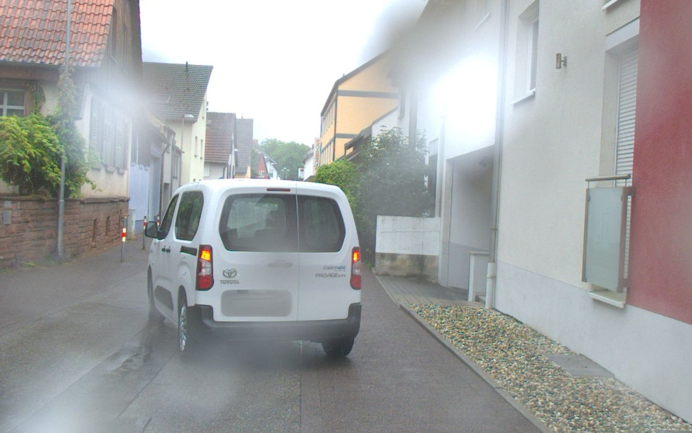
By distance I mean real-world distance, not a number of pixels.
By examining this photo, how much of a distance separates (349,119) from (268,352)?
150ft

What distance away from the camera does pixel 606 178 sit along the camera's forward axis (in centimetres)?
784

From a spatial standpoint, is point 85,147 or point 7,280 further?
point 85,147

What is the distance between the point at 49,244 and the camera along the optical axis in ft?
54.9

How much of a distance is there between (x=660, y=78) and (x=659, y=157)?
667 millimetres

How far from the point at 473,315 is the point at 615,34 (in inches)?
191

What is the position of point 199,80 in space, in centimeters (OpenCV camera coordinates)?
(-1061, -939, 5682)

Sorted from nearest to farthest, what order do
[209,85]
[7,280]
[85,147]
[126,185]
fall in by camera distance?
[7,280] → [85,147] → [126,185] → [209,85]

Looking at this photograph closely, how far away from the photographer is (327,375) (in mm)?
7492

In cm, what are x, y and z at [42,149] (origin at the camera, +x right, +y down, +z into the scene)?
(-608, -127, 1574)

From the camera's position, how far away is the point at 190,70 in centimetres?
5852

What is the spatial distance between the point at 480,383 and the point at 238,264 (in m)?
2.47

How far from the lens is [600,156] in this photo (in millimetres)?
8390

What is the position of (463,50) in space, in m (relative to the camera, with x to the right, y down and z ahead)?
(2.54, -3.43, 17.09)

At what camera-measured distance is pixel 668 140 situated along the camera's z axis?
6.74 m

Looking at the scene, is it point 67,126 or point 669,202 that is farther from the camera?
point 67,126

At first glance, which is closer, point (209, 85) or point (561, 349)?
point (561, 349)

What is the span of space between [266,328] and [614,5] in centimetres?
472

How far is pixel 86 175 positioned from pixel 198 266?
10678 mm

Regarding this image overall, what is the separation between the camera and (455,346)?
9.03 metres

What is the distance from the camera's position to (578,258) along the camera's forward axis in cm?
898

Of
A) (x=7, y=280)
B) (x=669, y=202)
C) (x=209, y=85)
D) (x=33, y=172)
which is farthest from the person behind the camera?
(x=209, y=85)

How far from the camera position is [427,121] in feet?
73.5
